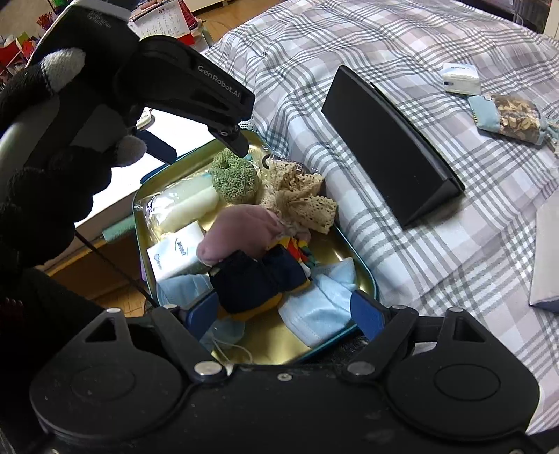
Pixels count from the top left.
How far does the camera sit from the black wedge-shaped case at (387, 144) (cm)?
19.9 cm.
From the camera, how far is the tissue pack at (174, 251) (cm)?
26.4 cm.
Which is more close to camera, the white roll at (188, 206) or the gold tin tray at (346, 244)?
The gold tin tray.
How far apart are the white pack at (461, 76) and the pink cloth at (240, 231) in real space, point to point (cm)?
31.6 cm.
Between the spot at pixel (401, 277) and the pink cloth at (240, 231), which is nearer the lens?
The spot at pixel (401, 277).
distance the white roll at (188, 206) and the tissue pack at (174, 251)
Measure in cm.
6.0 cm.
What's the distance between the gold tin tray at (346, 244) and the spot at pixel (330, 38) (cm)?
33.6 cm.
